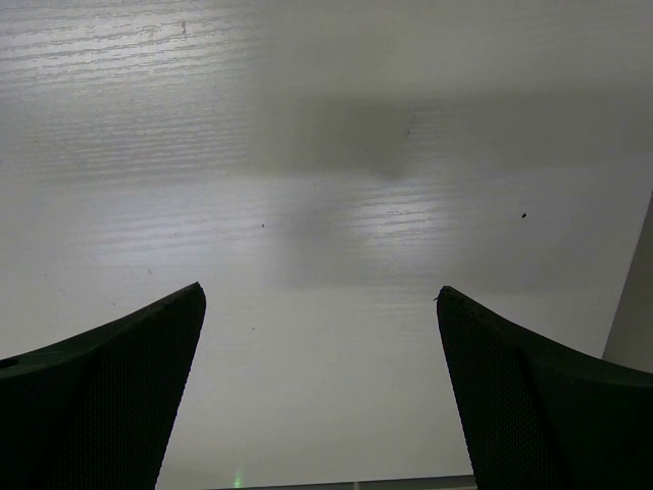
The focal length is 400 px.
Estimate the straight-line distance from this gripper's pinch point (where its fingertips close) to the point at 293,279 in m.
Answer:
0.068

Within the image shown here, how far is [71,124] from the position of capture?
176mm

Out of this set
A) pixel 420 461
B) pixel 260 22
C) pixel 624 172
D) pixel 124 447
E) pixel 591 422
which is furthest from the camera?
pixel 420 461

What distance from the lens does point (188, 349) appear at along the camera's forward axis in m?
0.133

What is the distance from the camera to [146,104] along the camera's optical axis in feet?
0.564

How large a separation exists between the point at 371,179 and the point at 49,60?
145 millimetres

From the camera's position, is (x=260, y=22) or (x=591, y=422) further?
(x=260, y=22)

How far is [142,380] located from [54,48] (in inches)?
5.68

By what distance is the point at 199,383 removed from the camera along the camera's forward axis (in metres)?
0.252

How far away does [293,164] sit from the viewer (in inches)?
7.29

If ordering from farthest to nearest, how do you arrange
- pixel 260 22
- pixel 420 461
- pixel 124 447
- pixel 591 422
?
1. pixel 420 461
2. pixel 260 22
3. pixel 124 447
4. pixel 591 422

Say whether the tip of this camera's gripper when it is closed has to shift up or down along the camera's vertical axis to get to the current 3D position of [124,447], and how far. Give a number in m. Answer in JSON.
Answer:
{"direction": "down", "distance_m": 0.030}

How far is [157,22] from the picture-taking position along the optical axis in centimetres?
15.7

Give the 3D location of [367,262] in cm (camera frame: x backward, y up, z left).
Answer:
(-21.1, -1.1, -1.7)

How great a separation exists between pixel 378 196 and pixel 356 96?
0.155ft

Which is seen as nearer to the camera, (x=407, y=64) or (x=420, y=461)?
(x=407, y=64)

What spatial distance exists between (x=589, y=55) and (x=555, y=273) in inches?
4.23

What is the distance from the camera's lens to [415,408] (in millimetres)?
265

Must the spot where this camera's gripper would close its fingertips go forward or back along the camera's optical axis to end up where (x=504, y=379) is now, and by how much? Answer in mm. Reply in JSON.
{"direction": "back", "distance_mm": 60}

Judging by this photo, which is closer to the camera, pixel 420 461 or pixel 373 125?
pixel 373 125

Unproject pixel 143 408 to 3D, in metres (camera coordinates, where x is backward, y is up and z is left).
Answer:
(-0.103, -0.043, 0.050)

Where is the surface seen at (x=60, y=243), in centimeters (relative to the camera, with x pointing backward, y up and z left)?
(-20.4, -0.1, 14.2)

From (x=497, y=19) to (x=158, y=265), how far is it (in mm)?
195

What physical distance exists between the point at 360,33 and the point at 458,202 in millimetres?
89

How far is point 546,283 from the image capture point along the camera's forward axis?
0.218 metres

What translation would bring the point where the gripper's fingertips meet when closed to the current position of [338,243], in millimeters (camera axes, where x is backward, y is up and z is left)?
(-56, 18, -7)

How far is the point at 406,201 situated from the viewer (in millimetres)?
194
